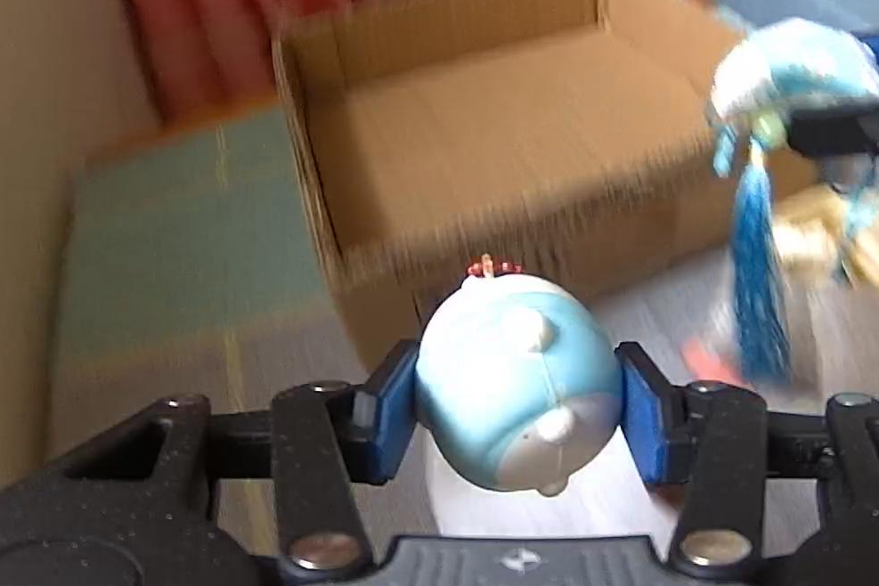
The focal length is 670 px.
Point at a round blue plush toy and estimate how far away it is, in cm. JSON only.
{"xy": [516, 385], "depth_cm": 11.7}
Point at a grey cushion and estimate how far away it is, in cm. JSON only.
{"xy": [867, 348], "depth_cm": 25.2}
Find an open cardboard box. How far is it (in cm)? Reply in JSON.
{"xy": [492, 126], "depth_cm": 41.5}
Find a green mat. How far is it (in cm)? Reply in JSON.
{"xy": [190, 242], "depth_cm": 36.9}
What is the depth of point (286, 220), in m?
0.380
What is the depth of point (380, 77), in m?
0.470
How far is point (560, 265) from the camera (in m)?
0.287
